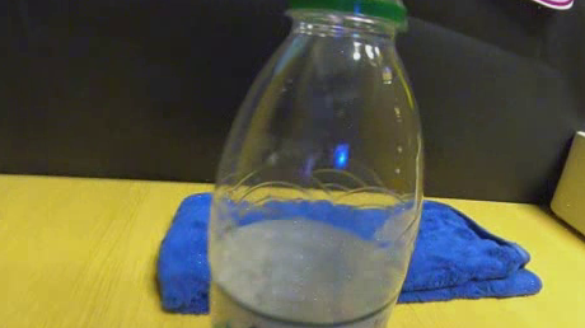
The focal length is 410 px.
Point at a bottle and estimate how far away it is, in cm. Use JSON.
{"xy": [314, 207], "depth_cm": 9.7}
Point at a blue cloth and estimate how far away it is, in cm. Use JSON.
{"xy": [467, 265], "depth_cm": 34.5}
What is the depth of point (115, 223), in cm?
36.5
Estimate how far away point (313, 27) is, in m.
0.092
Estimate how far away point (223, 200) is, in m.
0.108
